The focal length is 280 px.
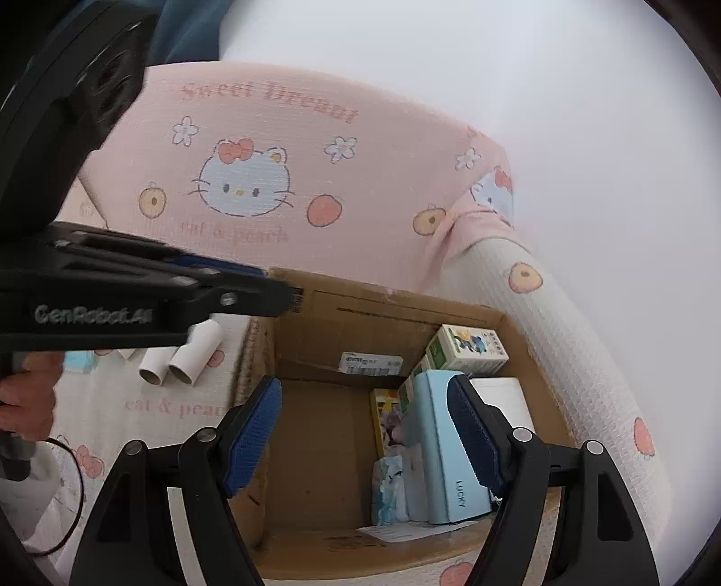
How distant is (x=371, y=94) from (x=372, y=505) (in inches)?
25.76

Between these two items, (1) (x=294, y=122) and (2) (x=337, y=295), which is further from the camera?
(1) (x=294, y=122)

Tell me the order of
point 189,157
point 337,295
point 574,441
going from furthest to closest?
1. point 189,157
2. point 337,295
3. point 574,441

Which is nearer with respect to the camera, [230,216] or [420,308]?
[420,308]

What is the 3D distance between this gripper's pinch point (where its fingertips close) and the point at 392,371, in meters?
0.23

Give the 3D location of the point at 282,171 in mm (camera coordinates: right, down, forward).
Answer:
(-146, -254, 484)

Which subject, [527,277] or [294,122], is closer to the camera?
[527,277]

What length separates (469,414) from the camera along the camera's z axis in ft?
0.28

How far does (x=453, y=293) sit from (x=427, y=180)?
0.24m

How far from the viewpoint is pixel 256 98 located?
15.34 inches

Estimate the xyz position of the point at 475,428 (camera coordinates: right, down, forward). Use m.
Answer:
(0.039, 0.042, 0.080)

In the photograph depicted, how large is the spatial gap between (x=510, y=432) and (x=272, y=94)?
0.58 metres

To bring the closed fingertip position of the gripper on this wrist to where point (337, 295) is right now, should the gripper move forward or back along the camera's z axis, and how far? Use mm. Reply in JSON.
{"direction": "forward", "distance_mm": 158}

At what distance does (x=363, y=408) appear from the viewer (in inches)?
13.98

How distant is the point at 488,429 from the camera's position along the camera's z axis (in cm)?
7.3

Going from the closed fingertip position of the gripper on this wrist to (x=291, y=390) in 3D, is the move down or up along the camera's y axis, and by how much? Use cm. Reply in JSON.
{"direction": "down", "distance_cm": 7.9}

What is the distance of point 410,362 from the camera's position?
1.121ft

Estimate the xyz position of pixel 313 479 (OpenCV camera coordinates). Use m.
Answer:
(-0.051, 0.200, 0.266)

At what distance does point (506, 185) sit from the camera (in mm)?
459

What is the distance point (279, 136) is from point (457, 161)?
35.9 cm

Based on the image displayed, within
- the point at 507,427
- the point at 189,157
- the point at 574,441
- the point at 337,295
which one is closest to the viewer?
the point at 507,427

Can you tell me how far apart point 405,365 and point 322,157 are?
40.8cm

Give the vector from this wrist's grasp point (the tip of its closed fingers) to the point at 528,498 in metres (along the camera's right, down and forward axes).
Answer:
(0.039, 0.010, -0.085)

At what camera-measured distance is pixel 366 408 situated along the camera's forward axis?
0.36 metres

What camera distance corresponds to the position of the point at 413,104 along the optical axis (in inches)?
17.55

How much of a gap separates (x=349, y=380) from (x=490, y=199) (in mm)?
377

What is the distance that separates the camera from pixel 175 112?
34.9 cm
